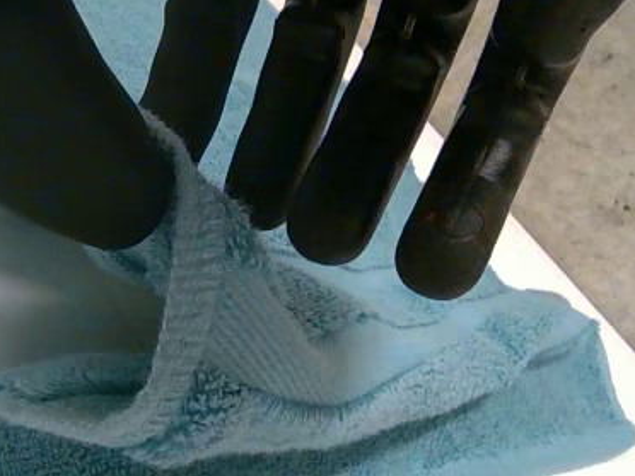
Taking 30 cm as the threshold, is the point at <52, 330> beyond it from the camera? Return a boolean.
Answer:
false
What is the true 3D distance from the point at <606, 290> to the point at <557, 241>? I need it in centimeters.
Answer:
6.2 cm
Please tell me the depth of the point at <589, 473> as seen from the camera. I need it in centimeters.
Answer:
37.0 cm
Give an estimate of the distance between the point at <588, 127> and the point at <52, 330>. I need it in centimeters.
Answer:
58.5 cm
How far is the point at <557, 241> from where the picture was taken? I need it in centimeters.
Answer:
66.6 cm
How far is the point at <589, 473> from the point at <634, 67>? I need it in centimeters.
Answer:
39.9 cm
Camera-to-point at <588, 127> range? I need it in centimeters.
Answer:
65.0 cm
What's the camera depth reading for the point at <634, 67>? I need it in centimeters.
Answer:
63.0 cm
